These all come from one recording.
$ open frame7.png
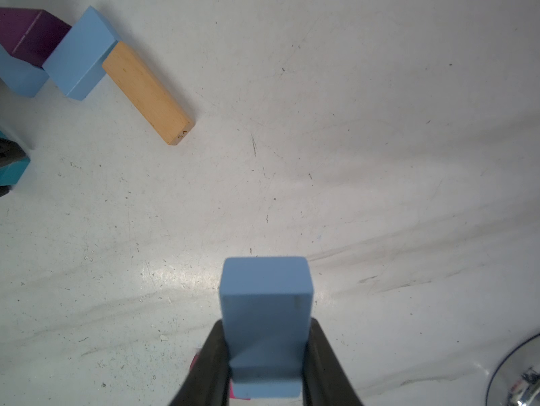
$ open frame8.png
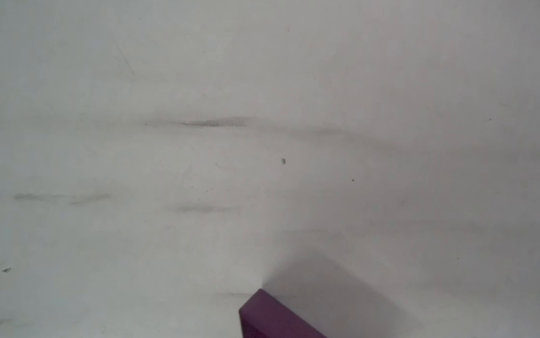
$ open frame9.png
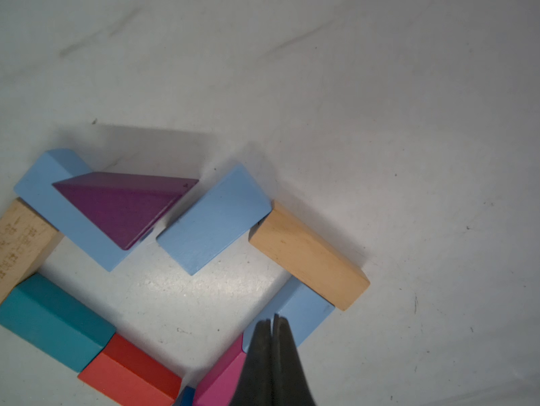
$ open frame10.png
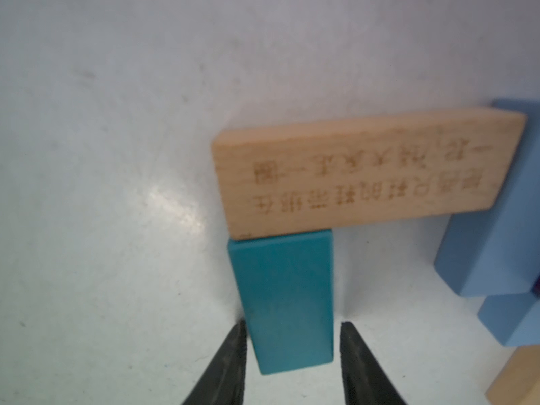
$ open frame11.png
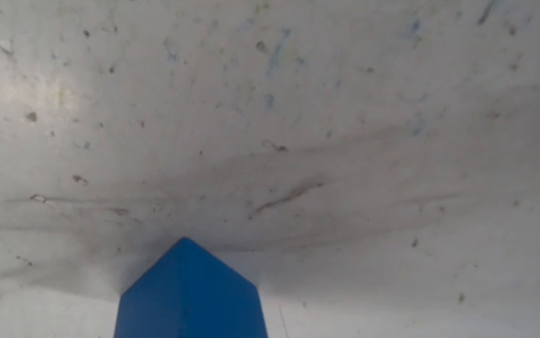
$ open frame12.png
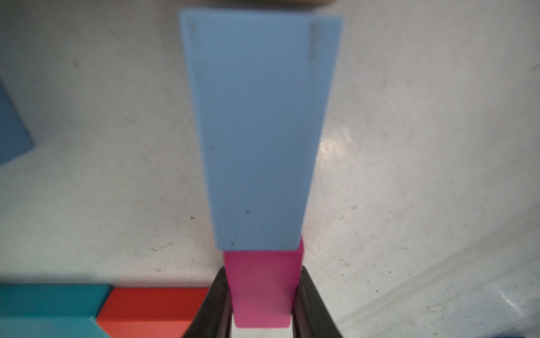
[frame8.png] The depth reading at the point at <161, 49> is 16.5 cm.
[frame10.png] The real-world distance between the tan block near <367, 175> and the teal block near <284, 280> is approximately 3.7 cm.
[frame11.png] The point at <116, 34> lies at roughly 7.5 cm from the camera.
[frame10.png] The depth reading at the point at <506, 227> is 6.2 cm.
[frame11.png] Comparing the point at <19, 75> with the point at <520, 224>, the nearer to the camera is the point at <19, 75>.
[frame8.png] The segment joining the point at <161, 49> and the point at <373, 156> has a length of 10.8 cm.
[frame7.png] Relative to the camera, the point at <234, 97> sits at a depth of 18.4 cm.
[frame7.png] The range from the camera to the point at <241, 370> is 8.3 cm.
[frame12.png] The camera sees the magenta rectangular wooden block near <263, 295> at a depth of 7.9 cm.
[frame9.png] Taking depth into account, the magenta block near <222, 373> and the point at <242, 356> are 1.8 cm apart.
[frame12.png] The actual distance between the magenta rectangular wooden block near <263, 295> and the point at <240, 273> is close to 1.7 cm.
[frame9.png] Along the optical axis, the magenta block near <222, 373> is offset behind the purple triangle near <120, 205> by 4.8 cm.
